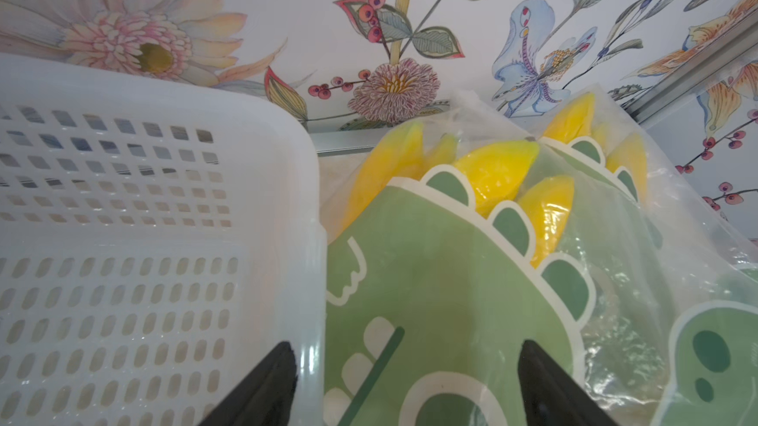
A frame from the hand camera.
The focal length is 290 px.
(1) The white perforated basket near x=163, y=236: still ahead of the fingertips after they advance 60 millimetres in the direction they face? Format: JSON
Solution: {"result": true}
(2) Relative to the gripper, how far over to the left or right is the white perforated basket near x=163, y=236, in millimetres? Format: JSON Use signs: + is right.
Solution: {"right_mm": -159}
